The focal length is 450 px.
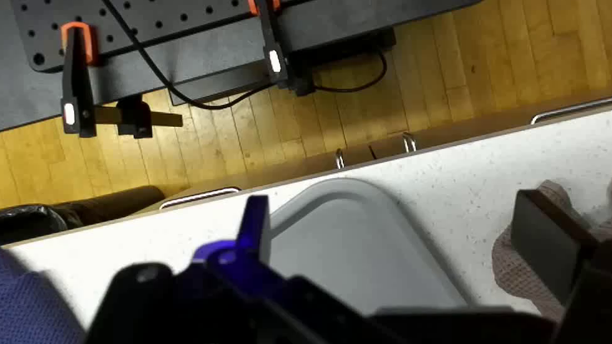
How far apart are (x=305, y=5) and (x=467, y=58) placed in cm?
89.9

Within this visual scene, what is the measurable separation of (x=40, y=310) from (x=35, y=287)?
0.021m

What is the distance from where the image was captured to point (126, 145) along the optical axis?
52.29 inches

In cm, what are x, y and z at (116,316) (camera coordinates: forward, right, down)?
(9.3, -3.8, 2.9)

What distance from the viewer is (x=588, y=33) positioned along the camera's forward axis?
3.832ft

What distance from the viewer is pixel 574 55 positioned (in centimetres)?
117.8

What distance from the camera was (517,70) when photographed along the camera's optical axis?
3.925ft

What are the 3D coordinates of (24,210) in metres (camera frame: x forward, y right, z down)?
(0.848, -0.523, 0.071)

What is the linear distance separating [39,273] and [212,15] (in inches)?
11.44

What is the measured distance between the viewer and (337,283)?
1.342 feet

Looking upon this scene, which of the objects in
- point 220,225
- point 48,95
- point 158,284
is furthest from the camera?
point 48,95

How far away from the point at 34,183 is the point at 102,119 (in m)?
1.096

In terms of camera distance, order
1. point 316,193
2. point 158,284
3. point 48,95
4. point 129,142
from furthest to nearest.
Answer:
point 129,142
point 48,95
point 316,193
point 158,284

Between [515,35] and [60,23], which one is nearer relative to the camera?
[60,23]

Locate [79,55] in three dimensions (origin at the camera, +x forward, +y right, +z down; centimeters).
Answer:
(43.0, -21.5, -11.2)

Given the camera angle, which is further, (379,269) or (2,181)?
(2,181)

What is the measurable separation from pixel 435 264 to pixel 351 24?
0.230 metres

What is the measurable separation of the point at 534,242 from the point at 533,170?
27.0 cm

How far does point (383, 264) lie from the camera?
0.402 m

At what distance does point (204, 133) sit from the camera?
1300 mm

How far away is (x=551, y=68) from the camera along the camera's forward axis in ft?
3.897

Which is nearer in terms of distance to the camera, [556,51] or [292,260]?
[292,260]

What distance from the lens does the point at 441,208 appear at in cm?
39.4
